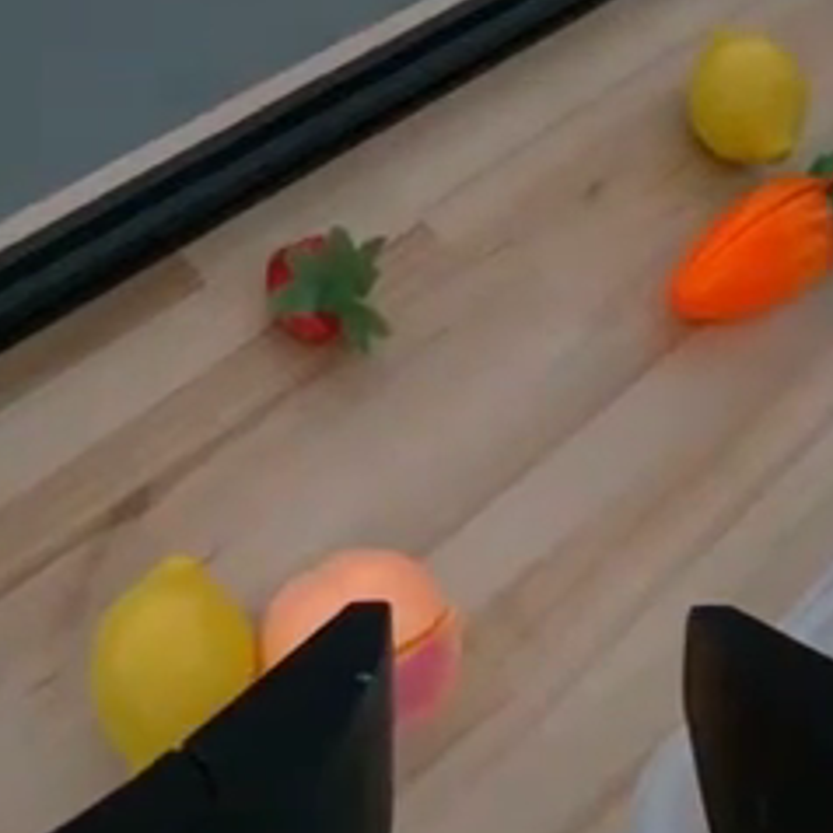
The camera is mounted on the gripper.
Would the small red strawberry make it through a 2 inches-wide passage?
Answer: yes
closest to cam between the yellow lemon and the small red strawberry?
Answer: the yellow lemon
